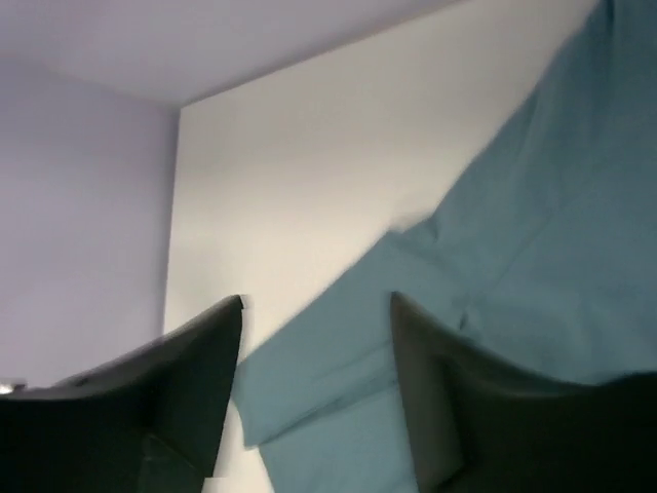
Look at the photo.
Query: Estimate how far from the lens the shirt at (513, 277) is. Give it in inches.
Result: Roughly 12.8 in.
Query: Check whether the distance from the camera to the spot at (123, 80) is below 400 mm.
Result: No.
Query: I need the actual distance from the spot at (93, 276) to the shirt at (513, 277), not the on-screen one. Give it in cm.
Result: Roughly 70.0 cm.
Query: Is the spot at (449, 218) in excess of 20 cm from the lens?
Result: Yes.
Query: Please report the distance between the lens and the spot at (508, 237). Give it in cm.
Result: Roughly 33.1 cm.
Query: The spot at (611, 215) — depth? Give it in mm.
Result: Roughly 285 mm.
